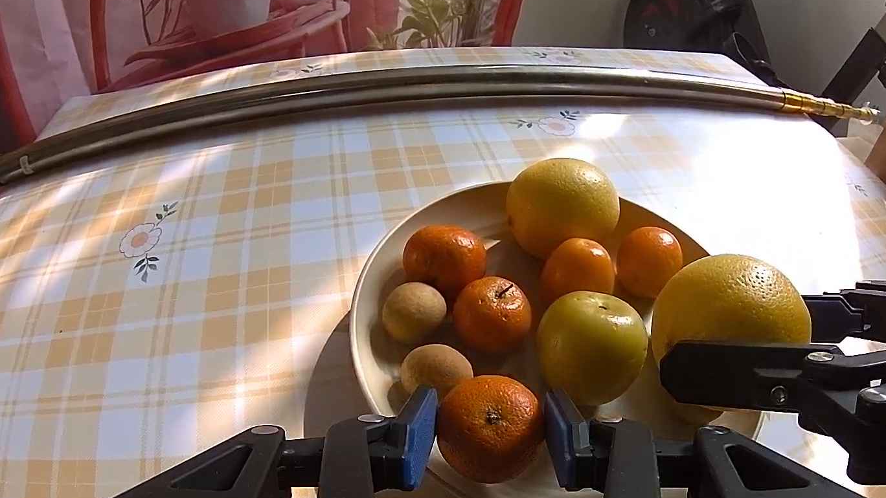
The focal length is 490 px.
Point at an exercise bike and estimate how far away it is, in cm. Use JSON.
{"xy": [696, 1], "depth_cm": 105.3}
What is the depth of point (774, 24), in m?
1.078
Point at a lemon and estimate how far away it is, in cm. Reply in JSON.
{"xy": [559, 200], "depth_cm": 23.3}
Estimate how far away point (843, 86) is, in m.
0.729
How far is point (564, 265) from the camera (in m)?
0.219
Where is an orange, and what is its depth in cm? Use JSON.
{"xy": [491, 418], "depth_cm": 13.6}
